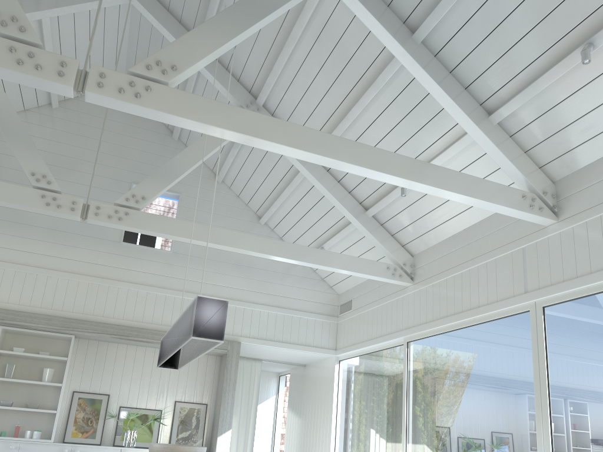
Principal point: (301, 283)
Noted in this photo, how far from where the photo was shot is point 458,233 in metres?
6.00

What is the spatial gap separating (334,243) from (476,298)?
2804 millimetres

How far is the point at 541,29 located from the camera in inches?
154

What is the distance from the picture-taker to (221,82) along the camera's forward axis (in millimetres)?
6415

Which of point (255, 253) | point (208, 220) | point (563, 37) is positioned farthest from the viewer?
point (208, 220)

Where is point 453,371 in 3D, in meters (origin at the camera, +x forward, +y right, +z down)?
(5.71, 1.67, 0.98)

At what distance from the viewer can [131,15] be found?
697cm

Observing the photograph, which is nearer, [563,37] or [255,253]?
[563,37]

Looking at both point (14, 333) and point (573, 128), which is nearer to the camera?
point (573, 128)

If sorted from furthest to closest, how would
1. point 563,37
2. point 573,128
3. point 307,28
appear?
point 307,28, point 573,128, point 563,37

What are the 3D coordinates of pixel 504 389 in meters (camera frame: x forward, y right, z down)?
(4.95, 1.93, 1.01)

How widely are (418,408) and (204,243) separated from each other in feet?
10.4

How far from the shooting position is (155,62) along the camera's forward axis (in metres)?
3.57

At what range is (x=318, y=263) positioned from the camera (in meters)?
6.29

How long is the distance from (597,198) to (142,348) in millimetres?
6248

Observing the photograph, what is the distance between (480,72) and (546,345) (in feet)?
8.01

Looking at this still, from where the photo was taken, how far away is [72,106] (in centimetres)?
800

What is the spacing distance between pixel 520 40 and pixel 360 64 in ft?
5.30

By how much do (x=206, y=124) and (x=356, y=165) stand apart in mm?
1160

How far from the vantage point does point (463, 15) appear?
420 cm

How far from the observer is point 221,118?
12.0ft

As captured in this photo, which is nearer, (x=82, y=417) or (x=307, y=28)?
(x=307, y=28)

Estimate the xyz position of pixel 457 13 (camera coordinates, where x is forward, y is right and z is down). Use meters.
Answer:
(4.22, 1.27, -2.19)
